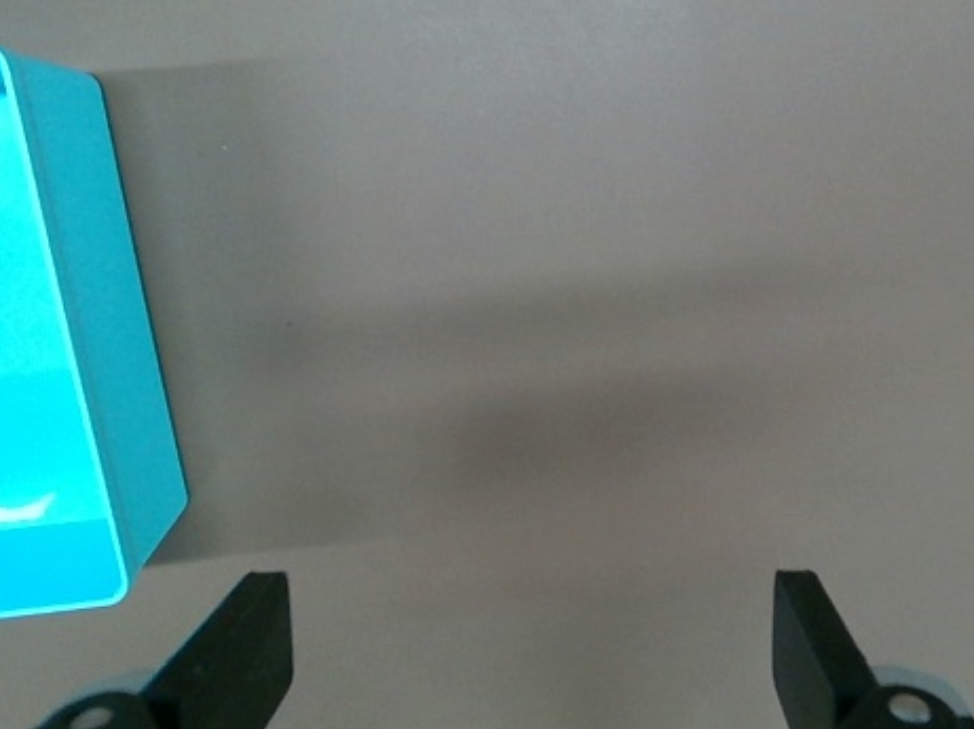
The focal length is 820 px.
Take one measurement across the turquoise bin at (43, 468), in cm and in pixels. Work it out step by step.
Actual size ≈ 32.4 cm
Edge pixels: (45, 64), (45, 611)
Apparent size = 611 - 64 = 547 px
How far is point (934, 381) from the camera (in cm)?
56.7
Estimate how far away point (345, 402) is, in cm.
56.1
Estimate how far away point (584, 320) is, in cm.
55.3
